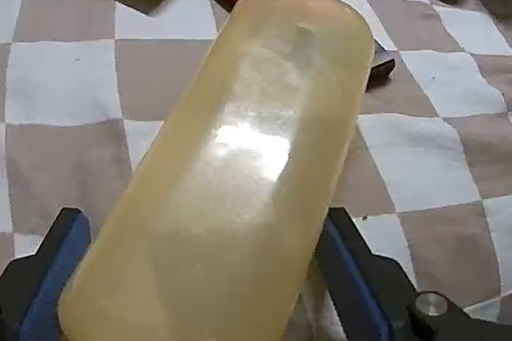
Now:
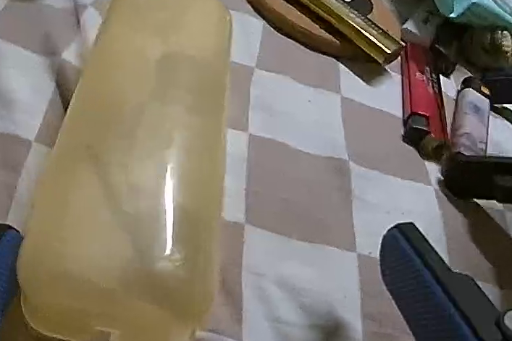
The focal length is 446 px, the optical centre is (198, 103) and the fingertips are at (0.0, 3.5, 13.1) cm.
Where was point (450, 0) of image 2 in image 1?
out of view
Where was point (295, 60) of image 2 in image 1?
[56, 17]
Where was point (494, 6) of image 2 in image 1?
out of view
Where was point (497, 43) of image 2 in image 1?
out of view
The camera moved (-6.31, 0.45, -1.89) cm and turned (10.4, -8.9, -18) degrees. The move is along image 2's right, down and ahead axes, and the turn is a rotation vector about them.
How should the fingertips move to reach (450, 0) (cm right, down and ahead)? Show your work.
Same point in image 1: out of view, so can't triangulate
Depth ≈ 21.7 cm
Right of the camera ≈ 14.1 cm
Down from the camera ≈ -5.8 cm
From the fingertips = (right, down, depth) - fingertips = (14.1, -5.8, 21.7) - (0.0, 3.5, 13.1) = (14.1, -9.3, 8.6) cm
Between the fingers? no
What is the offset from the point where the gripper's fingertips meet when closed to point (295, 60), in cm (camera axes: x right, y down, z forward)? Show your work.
Same point in image 1: (56, 17)
Lens distortion: small
With the camera's turn undone = (56, 17) rotated by (-10.4, 8.9, 18) degrees = (150, 72)
Disparity in x = 150 - 295 = -145 px
Pixels from centre = 150 - 198 = -48 px
Depth = (focal length · move right - pixels from centre · move ahead) / disparity = (446 · (-6.31) - (-48) · (-1.89)) / (-145) = (-2814.26 - 90.72) / (-145) = -2904.98 / (-145) = 20.0 cm
Right of the camera = (x - centre x) · depth / focal length = (295 - 198) · 20.0 / 446 = 4.3 cm
Down from the camera = (y - centre y) · depth / focal length = (60 - 103) · 20.0 / 446 = -1.9 cm
From the fingertips = (right, down, depth) - fingertips = (4.3, -1.9, 20.0) - (0.0, 3.5, 13.1) = (4.3, -5.4, 6.9) cm
Between the fingers? no
